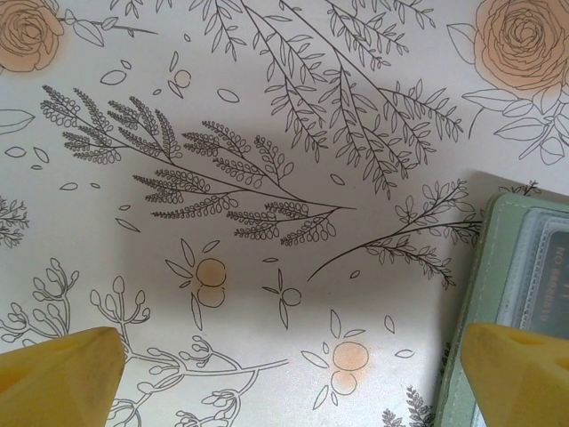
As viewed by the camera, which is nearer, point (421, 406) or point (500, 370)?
point (500, 370)

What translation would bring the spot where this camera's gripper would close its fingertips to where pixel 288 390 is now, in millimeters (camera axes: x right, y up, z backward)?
(-1, -29, -30)

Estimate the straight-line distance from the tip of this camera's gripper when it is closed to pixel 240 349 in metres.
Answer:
0.04

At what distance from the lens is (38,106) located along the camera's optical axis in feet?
0.39

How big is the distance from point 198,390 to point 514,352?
10.0 cm

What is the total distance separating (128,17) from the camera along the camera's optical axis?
117 mm

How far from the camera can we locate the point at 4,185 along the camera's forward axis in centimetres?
11.9

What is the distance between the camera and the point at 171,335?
0.12 meters

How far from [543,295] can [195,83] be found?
0.462 feet

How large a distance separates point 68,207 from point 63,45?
0.181 ft

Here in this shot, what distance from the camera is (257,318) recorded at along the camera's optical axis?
123 mm

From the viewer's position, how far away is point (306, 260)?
0.12 metres

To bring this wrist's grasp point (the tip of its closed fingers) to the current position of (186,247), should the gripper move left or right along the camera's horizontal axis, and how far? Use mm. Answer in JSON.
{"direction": "left", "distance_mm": 37}

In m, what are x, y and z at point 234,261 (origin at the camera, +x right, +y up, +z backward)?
(-0.019, -0.016, -0.121)

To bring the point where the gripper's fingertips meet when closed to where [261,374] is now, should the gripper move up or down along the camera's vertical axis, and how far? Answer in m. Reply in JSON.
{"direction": "down", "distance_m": 0.023}

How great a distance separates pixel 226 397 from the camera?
0.405 ft

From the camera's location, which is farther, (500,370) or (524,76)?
(524,76)

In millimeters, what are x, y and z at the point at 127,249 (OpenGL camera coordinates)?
(-56, -12, -121)

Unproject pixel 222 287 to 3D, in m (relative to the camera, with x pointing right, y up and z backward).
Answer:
(-0.023, -0.026, -0.122)

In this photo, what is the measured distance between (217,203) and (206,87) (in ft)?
0.13

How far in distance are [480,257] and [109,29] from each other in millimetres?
151

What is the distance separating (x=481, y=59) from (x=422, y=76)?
0.071 ft

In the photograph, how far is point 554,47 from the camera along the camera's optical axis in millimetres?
121

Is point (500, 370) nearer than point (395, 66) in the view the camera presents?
Yes

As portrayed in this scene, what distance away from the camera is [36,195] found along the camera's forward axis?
119 mm
